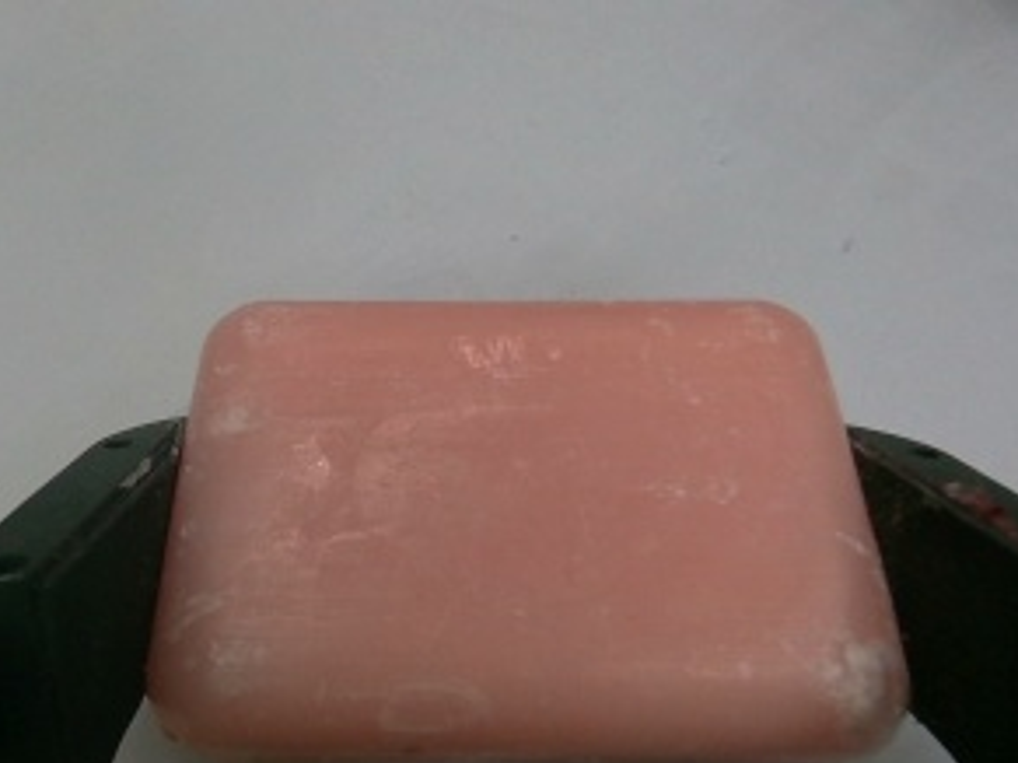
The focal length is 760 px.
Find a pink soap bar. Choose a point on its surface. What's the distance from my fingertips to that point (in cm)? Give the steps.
Where the fingertips would meet: at (495, 470), depth ≈ 11.4 cm
Pink soap bar: at (526, 554), depth ≈ 7.2 cm
Ahead = object depth - fingertip depth = 7.2 - 11.4 = -4.2 cm
Right of the fingertips ≈ 0.0 cm
Down from the fingertips ≈ 0.5 cm
Total distance = √(ahead² + right² + down²) = √((-4.2)² + 0.0² + 0.5²) = 4.2 cm
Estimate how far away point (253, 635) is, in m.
0.070
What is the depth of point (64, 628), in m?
0.064
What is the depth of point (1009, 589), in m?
0.066
